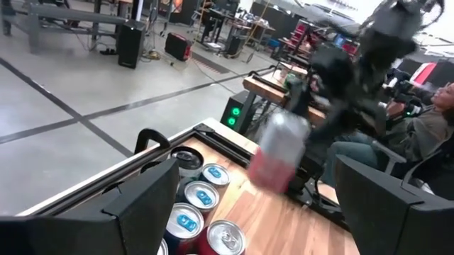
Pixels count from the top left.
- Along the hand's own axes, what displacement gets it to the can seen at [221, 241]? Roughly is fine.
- left by 19mm / down by 182mm / forward by 133mm
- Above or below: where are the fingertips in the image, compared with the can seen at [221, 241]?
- above
